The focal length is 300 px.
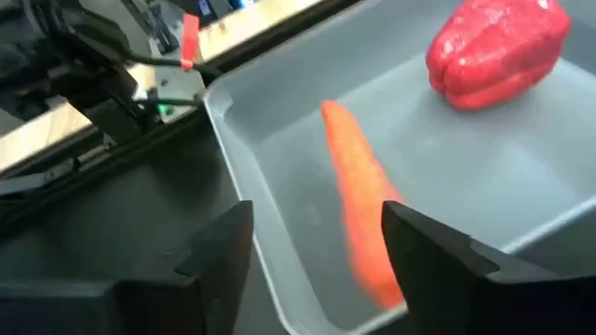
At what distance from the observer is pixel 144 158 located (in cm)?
32.2

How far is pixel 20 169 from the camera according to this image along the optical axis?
33.6 centimetres

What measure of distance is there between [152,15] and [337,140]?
0.294 metres

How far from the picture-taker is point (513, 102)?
0.714 ft

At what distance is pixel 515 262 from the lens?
0.208 feet

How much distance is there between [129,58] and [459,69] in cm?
26.2

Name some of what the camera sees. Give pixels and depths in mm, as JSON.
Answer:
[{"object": "glossy red toy pepper", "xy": [493, 51], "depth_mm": 187}, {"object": "long orange toy carrot", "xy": [358, 209], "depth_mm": 180}]

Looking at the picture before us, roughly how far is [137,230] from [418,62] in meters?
0.292

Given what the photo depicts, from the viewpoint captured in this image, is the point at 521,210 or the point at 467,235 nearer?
the point at 467,235

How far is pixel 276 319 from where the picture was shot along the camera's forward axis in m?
0.191

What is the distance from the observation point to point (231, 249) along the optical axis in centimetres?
7.9

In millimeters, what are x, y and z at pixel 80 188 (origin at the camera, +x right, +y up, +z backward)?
(-236, -23, -329)

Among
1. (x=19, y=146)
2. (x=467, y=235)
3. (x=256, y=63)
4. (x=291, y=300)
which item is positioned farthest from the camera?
(x=19, y=146)

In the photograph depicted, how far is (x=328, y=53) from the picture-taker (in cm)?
24.9

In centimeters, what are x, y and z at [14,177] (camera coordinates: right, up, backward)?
(-30.5, -1.1, -32.4)

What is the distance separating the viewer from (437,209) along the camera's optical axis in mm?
192

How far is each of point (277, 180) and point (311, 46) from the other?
4.34 inches

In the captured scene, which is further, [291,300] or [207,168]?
[207,168]
